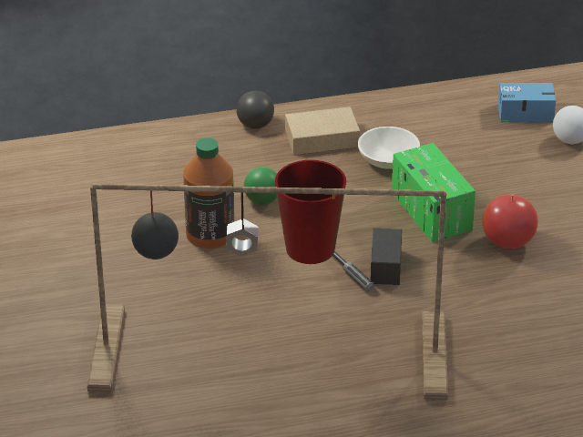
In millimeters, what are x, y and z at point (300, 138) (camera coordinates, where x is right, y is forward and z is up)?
(13, 2808, 116)

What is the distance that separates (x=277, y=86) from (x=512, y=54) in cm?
58.8

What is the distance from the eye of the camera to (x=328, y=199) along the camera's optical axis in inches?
91.20

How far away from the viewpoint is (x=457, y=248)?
2650 mm

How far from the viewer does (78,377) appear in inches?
96.27

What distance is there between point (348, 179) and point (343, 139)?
7.7 cm

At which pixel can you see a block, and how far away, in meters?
(386, 256), 2.576 meters

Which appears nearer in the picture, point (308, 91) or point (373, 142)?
point (373, 142)

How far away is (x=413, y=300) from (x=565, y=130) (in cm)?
41.8

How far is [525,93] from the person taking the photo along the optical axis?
2.88 meters

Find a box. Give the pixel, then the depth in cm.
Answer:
(526, 102), 286.6 cm

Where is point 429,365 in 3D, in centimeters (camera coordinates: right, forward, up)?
(17.5, 244.2, -18.7)

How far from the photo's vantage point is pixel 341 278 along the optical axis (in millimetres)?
2600

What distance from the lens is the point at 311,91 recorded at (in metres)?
4.56

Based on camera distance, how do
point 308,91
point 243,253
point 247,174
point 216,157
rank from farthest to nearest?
1. point 308,91
2. point 247,174
3. point 216,157
4. point 243,253

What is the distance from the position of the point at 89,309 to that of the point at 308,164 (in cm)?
38.3

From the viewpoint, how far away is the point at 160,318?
2536 millimetres

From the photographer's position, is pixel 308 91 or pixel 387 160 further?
pixel 308 91

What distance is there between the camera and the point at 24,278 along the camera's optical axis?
260.2cm
